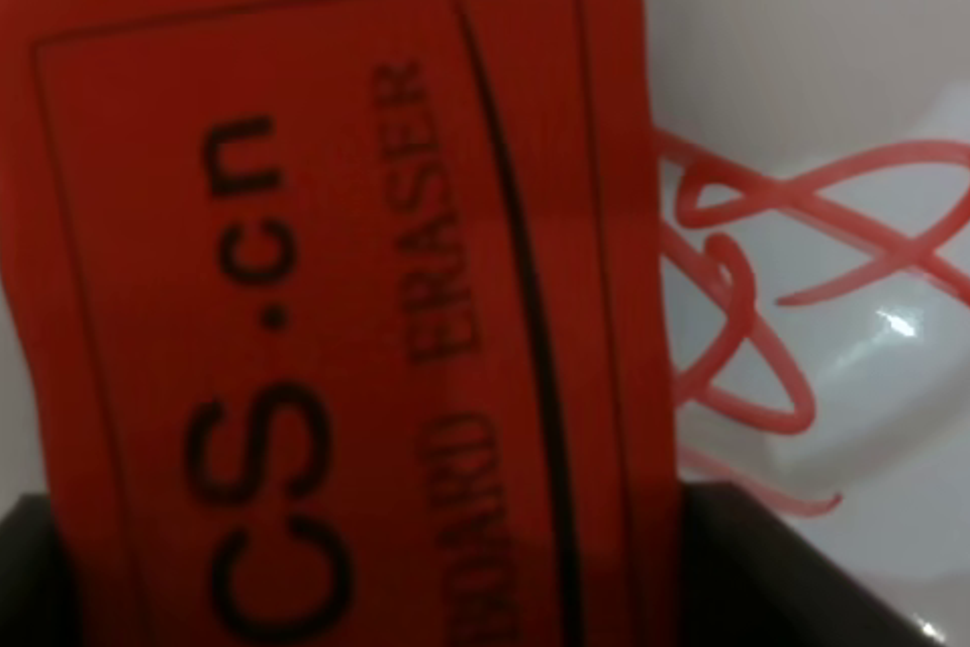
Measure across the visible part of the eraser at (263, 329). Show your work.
Real size ≈ 5.5 cm
Opposite edges: (25, 349), (659, 297)
Apparent size = √((659 - 25)² + (349 - 297)²) = 636 px
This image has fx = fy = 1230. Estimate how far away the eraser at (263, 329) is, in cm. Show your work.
Depth = focal length × real size / apparent size = 1230 × 5.5 / 636 = 10.6 cm
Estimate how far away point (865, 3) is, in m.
0.140
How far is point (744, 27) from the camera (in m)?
0.139
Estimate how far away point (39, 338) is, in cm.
10.4
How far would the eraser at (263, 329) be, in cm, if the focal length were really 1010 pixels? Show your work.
Depth = focal length × real size / apparent size = 1010 × 5.5 / 636 = 8.7 cm
